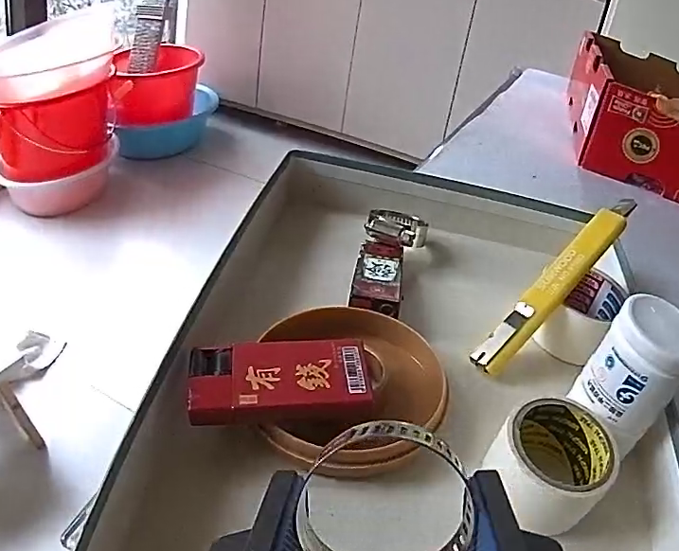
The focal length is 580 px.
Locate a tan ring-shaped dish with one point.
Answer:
(398, 397)

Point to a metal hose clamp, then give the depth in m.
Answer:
(384, 520), 0.196 m

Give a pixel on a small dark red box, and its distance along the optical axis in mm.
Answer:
[377, 279], 280 mm

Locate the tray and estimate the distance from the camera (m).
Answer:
[171, 415], 0.202 m

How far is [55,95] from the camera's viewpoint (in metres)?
1.103

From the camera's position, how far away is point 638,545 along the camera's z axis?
195mm

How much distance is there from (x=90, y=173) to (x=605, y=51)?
1108mm

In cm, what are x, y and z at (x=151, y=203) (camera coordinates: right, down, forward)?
(-45.6, -18.1, 135.6)

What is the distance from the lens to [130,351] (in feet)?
3.215

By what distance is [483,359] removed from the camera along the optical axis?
0.255 m

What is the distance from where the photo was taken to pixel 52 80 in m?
1.083

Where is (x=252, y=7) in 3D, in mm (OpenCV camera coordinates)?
(-252, -757, 1504)

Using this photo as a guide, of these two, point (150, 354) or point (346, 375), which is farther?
point (150, 354)

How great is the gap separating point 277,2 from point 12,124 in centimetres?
75.9

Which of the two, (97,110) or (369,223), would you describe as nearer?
(369,223)

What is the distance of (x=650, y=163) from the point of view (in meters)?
0.465

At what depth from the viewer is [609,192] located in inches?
18.14

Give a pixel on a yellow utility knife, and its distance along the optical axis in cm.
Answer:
(554, 287), 26.3 cm

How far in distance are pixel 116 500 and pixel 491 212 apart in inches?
10.67

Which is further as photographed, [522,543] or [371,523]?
[371,523]

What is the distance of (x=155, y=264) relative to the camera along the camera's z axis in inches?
46.23

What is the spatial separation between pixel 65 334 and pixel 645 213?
95.1 cm
